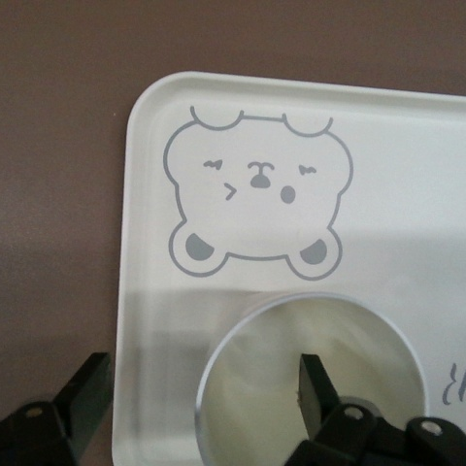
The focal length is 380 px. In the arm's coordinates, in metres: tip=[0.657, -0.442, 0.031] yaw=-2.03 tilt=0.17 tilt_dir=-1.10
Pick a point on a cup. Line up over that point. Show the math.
Cup: pixel (342, 335)
Going straight down, the gripper lands at: (204, 374)
Gap right in the image ≈ 0.074 m
Gap up in the image ≈ 0.011 m
Image right, in the arm's axes = (cos(yaw), sin(yaw)) = (cos(-2.03), sin(-2.03)) = (-0.443, -0.896)
Image up, in the arm's axes = (-sin(yaw), cos(yaw)) = (0.896, -0.443)
Move = gap right * image right + gap up * image up = 0.074 * (-0.443, -0.896) + 0.011 * (0.896, -0.443) = (-0.023, -0.071) m
Target = tip + move = (0.657, -0.442) + (-0.023, -0.071) = (0.634, -0.513) m
Length of the move = sqrt((-0.023)^2 + (-0.071)^2) = 0.075 m
Lined up to begin with (within 0.02 m)? 0.075 >= 0.02, so no
